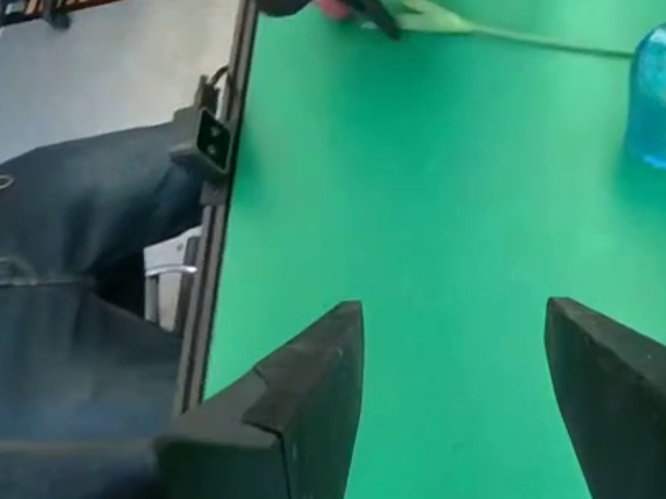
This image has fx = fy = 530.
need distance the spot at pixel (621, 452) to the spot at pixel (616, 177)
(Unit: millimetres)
~335 mm

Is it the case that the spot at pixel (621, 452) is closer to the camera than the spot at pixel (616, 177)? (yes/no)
yes

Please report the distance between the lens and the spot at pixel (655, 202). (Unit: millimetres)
~339 mm

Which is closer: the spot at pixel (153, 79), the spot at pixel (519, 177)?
the spot at pixel (519, 177)

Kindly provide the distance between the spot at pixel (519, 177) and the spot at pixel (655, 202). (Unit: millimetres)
~95 mm

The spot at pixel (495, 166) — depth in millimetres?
~391 mm

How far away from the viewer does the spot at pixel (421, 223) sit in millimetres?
~396 mm

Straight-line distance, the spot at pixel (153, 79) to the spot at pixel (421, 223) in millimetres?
~1674 mm

